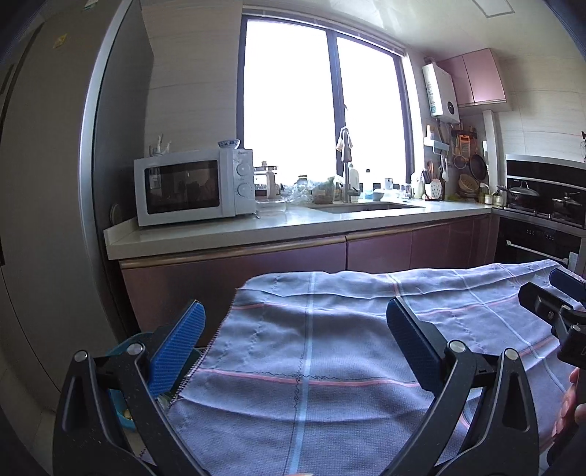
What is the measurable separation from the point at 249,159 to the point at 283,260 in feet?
1.265

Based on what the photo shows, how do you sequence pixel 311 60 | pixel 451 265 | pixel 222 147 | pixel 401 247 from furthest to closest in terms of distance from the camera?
pixel 311 60 > pixel 451 265 > pixel 401 247 > pixel 222 147

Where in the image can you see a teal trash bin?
[123, 348]

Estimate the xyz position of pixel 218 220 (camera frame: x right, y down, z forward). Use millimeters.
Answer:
(-264, -54, 748)

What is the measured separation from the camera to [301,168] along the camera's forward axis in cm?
132.5

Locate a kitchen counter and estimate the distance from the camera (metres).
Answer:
(293, 227), 0.652 metres

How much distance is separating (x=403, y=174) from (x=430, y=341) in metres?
1.946

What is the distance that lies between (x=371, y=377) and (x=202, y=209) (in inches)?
27.75

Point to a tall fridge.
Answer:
[48, 183]

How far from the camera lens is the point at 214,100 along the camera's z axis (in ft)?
3.167

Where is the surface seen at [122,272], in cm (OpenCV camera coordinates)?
(-48.8, 10.3, 49.3)

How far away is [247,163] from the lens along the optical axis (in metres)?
0.765

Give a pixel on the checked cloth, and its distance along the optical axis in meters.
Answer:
[330,330], 0.292 meters

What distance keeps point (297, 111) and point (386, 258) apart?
1035mm

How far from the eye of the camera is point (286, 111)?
1.244 m

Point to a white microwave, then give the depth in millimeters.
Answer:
[194,187], 708 millimeters

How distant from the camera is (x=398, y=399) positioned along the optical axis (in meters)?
0.164

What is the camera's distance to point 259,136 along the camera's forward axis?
121.9 cm

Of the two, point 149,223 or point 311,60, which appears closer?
point 149,223

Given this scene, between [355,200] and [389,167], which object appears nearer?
[355,200]

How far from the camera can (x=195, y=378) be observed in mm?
202

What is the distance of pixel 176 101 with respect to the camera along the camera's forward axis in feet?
2.906
